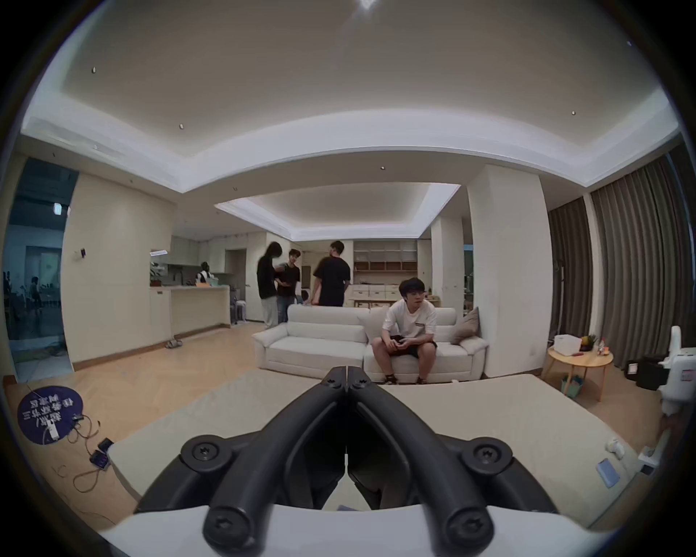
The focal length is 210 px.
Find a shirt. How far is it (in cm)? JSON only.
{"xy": [404, 324], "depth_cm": 195.8}
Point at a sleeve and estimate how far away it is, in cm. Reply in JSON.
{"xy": [431, 322], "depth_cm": 179.4}
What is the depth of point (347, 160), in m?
1.945
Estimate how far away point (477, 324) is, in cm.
201.1
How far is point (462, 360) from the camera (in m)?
1.833
